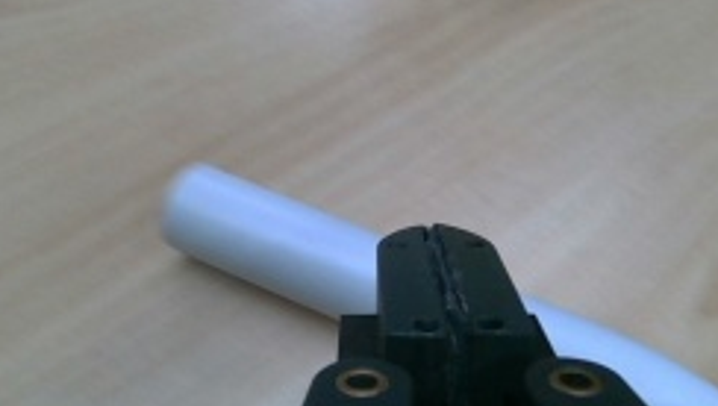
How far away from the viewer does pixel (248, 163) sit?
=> About 8 inches
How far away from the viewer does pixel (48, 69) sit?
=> About 9 inches
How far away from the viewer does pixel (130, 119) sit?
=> About 8 inches
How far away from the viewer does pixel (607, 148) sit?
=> About 8 inches
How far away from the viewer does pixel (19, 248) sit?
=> About 7 inches
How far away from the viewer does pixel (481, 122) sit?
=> About 8 inches
